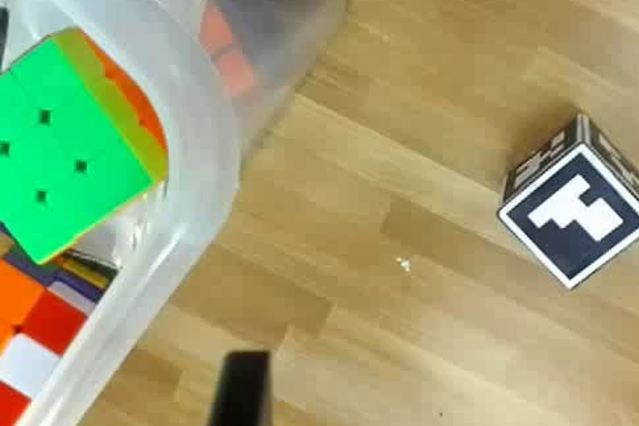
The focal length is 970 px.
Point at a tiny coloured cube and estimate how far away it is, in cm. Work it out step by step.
Location: (50, 137)
Opposite edges: (5, 74), (114, 211)
Size in pixels = √((114 − 5)² + (211 − 74)²) = 175 px
Real size ≈ 5.4 cm
Distance = focal length × real size / size in pixels = 970 × 5.4 / 175 = 29.9 cm
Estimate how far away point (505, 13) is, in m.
0.496
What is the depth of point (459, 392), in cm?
58.9
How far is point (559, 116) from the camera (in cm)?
51.0
